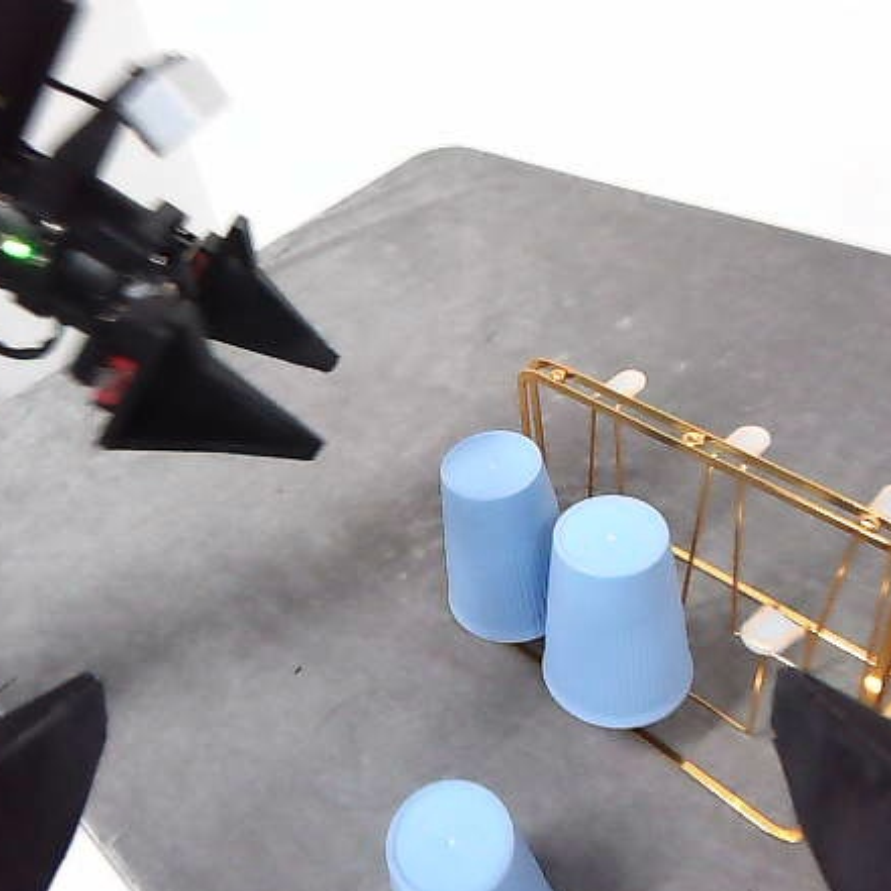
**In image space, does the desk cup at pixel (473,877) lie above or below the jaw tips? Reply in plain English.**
In the photo, the desk cup at pixel (473,877) is below the jaw tips.

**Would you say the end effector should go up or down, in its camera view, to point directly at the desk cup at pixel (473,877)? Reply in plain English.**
To face the desk cup at pixel (473,877) head-on, the arm should shift in its camera frame down.

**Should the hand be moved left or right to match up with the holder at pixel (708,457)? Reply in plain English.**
To bring the tool in line with the holder at pixel (708,457), nudge it right.

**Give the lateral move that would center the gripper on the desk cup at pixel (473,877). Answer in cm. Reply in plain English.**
Compared with the fingertips, the desk cup at pixel (473,877) sits off to the side by 1.2 centimetres right.

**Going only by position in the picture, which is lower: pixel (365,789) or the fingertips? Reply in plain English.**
In the picture, pixel (365,789) appears lower than the fingertips.

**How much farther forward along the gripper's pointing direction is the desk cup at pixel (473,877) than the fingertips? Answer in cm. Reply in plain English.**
The forward distance from the fingertips along the gripper's axis to the desk cup at pixel (473,877) is 15.4 centimetres.

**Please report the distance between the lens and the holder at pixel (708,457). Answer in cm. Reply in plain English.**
Looking through the camera, the holder at pixel (708,457) is about 43.8 centimetres away.

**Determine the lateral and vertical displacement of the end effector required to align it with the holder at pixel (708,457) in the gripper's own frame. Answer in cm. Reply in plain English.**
Aligning the claw with the holder at pixel (708,457) in the gripper's own frame takes 12.9 centimetres right and 7.6 centimetres down.

